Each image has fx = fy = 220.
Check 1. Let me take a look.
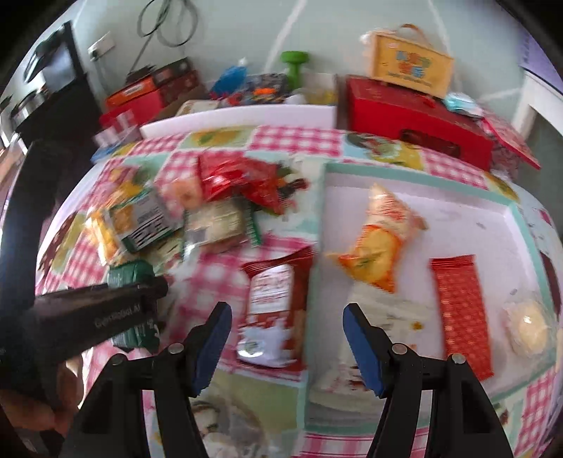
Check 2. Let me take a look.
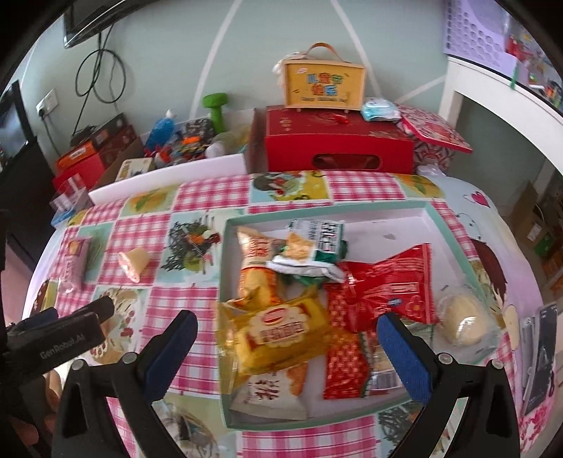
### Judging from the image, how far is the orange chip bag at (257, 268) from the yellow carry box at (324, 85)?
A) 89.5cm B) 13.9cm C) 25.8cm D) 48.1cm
D

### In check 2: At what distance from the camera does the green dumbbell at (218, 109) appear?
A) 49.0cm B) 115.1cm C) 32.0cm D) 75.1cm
A

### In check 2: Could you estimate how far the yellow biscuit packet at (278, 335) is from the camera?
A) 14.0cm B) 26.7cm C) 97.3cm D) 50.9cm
A

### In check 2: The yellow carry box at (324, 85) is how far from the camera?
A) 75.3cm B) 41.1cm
B

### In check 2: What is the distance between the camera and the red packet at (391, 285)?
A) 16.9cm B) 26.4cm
A

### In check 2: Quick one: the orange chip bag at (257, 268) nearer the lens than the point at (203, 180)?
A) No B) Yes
B

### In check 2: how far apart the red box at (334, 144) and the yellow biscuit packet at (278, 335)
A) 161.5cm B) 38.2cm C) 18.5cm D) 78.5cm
B

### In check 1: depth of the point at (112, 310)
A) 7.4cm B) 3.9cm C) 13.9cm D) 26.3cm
A

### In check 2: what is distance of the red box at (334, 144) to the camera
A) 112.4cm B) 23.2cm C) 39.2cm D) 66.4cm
C

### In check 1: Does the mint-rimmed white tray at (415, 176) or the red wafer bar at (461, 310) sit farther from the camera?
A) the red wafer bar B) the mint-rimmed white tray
B

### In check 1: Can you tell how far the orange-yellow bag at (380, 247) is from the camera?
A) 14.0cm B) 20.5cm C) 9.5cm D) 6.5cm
A

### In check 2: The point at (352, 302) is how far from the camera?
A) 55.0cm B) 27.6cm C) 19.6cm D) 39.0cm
C

